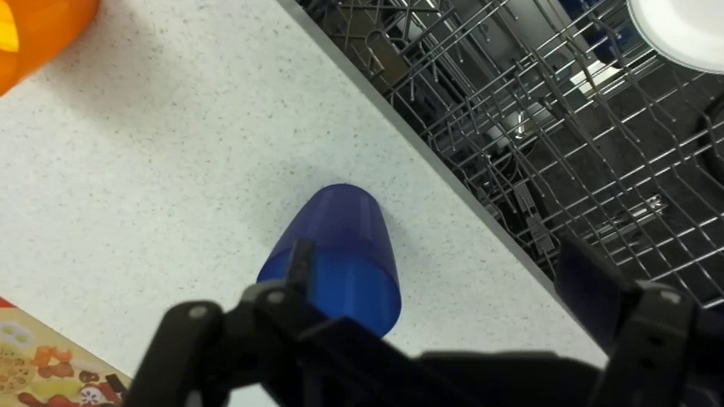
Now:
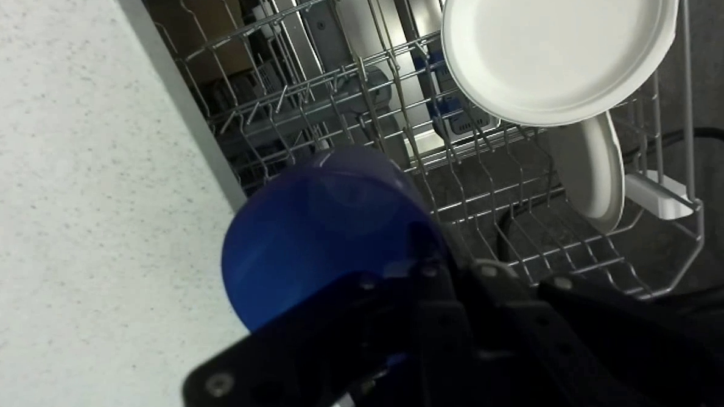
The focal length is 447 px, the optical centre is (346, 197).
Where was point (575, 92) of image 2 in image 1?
out of view
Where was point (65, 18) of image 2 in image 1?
[378, 168]
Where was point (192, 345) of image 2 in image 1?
hidden
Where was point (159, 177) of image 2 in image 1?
[457, 251]
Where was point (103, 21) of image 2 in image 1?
[404, 162]
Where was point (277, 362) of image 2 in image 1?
on the gripper
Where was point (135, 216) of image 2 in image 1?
[442, 280]
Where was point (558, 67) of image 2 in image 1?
out of view
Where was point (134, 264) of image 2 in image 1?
[445, 311]
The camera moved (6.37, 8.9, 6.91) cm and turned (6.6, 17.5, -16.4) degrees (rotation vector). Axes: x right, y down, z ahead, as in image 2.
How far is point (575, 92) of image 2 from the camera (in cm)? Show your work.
Match in image 1: out of view, so can't triangulate
Estimated depth: about 37.4 cm
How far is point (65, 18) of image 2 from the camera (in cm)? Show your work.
Match in image 1: (378, 168)
Lens distortion: small
Corrected for the turn = (378, 168) rotated by (-6.6, -17.5, 16.4) degrees = (241, 210)
Disparity in y = 210 - 18 = 192 px
Pixels from centre = 210 - 197 = 13 px
Depth = (focal length * move down - pixels from centre * move ahead) / disparity = (447 * 8.9 - 13 * 6.91) / 192 = (3978.3 - 89.83) / 192 = 3888.47 / 192 = 20.3 cm
